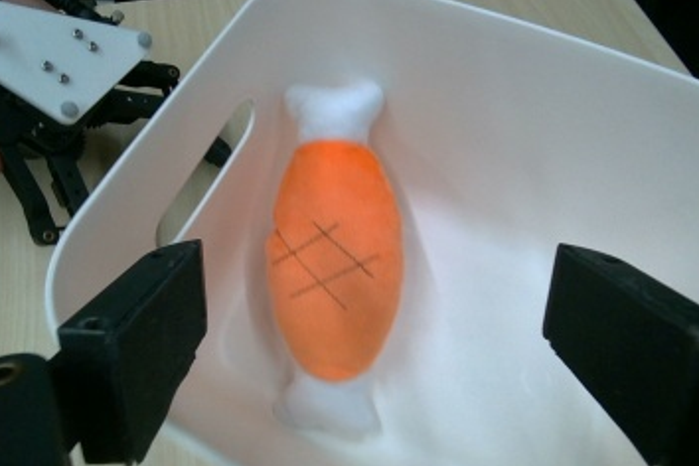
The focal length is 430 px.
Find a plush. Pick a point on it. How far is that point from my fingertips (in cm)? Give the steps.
Where the fingertips would meet: at (367, 255), depth ~ 11.2 cm
Plush: at (334, 247), depth ~ 22.6 cm
Ahead = object depth - fingertip depth = 22.6 - 11.2 = 11.4 cm
Right of the fingertips ~ -0.8 cm
Down from the fingertips ~ 0.2 cm
Straight-line distance = sqrt(ahead**2 + right**2 + down**2) = sqrt(11.4**2 + (-0.8)**2 + 0.2**2) = 11.4 cm
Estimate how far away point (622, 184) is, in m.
0.224
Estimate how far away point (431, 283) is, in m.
0.280
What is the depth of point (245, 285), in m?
0.265
